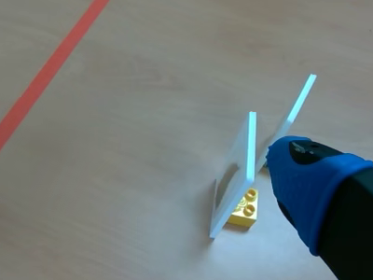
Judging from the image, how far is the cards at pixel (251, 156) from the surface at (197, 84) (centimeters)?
19.8 centimeters
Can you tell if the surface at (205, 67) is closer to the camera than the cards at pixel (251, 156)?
no
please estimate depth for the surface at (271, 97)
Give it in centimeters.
46.2 centimeters
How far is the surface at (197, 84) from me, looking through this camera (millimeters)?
457 millimeters
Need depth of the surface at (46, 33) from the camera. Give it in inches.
18.5 inches
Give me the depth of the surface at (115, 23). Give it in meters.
0.498 meters
